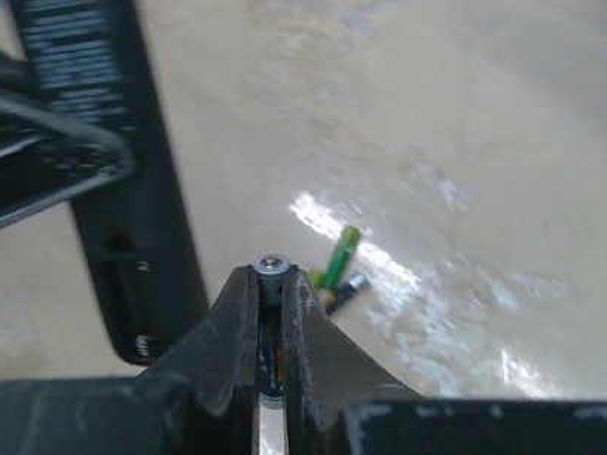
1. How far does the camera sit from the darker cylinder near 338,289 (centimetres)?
around 37.2 cm
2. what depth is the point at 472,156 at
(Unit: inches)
around 15.0 in
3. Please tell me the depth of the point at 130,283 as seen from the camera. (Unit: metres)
around 0.230 m
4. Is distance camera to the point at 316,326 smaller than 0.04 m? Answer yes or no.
no
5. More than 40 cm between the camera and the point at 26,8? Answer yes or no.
no
